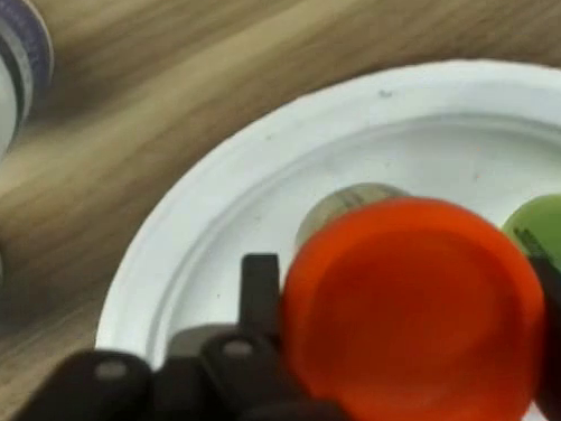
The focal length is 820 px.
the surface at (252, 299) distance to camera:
14.4 cm.
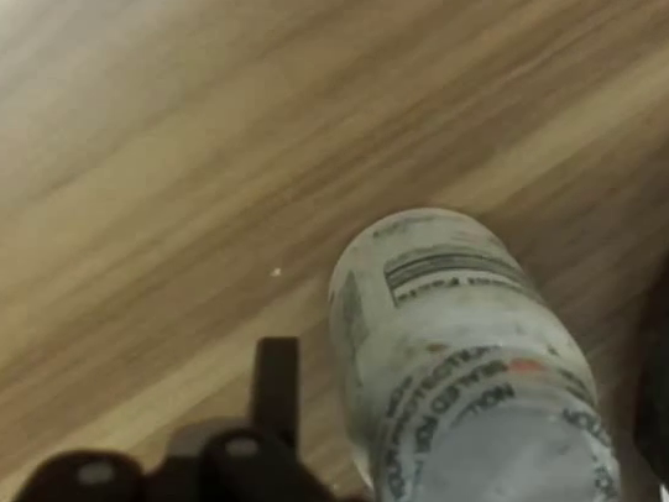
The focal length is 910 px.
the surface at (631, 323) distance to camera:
23.0 cm.
